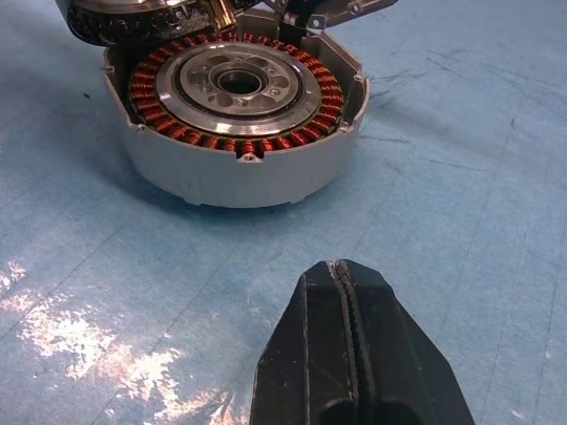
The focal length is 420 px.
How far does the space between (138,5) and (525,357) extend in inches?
7.11

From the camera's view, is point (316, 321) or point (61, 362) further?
point (61, 362)

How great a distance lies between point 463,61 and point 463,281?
6.13 inches

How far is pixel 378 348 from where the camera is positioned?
6.5 cm

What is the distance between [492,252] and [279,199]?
8.7cm

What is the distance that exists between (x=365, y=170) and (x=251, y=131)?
6.0 centimetres

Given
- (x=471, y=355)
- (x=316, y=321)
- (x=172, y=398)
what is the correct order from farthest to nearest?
(x=471, y=355), (x=172, y=398), (x=316, y=321)

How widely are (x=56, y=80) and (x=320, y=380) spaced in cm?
18.4

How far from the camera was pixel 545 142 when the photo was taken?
0.684 ft

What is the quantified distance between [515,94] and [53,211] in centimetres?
23.6

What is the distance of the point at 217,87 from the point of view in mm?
154

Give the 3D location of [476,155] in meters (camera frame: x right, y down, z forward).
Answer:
(0.091, -0.027, 0.194)

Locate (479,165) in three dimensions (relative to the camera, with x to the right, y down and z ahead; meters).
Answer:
(0.090, -0.022, 0.190)

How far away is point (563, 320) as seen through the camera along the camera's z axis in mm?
145

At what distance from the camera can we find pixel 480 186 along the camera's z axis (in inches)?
7.13

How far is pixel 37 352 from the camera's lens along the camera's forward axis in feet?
0.373

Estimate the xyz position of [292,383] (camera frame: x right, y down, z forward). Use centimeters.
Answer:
(0.1, 2.6, 6.1)

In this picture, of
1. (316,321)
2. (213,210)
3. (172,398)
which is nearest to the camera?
(316,321)

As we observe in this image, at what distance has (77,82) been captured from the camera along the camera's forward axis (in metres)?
0.186

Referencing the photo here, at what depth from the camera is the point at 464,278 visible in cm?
15.0

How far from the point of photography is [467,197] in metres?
0.176

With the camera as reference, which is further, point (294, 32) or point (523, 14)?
point (523, 14)

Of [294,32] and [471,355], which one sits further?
[294,32]
